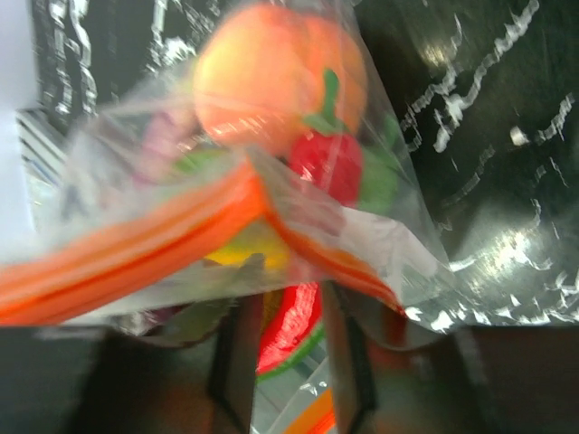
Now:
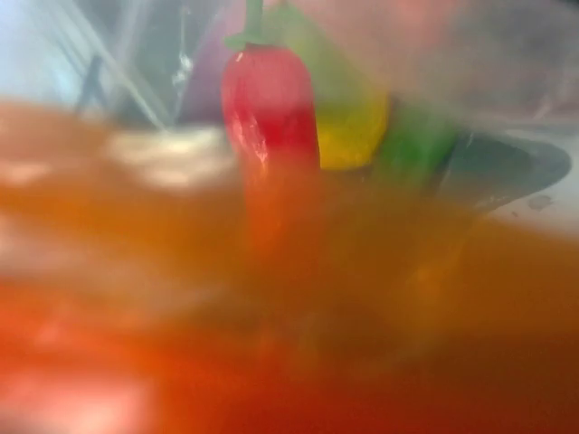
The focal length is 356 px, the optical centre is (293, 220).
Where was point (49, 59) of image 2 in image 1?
[46, 193]
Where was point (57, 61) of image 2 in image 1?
[52, 194]
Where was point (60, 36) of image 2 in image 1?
[50, 173]
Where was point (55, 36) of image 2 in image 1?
[46, 174]
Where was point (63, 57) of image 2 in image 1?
[56, 189]
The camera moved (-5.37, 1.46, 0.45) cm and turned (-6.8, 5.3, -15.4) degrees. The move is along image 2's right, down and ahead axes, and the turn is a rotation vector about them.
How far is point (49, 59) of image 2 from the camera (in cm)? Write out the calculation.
In image 1: (46, 193)
Lens distortion: small
Without the rotation = (46, 193) rotated by (6.8, -5.3, 15.4) degrees = (10, 70)
Shift in x = 10 − 49 = -39 px
Pixels from centre = 10 − 293 = -283 px
Depth = (focal length × move right − pixels from centre × move ahead) / shift = (356 × (-5.37) − (-283) × 0.45) / (-39) = (-1911.72 − (-127.35)) / (-39) = -1784.37 / (-39) = 45.8 cm
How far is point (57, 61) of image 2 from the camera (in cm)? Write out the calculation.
In image 1: (52, 194)
Lens distortion: small
Without the rotation = (52, 194) rotated by (6.8, -5.3, 15.4) degrees = (17, 73)
Shift in x = 17 − 57 = -40 px
Pixels from centre = 17 − 293 = -276 px
Depth = (focal length × move right − pixels from centre × move ahead) / shift = (356 × (-5.37) − (-276) × 0.45) / (-40) = (-1911.72 − (-124.2)) / (-40) = -1787.52 / (-40) = 44.7 cm
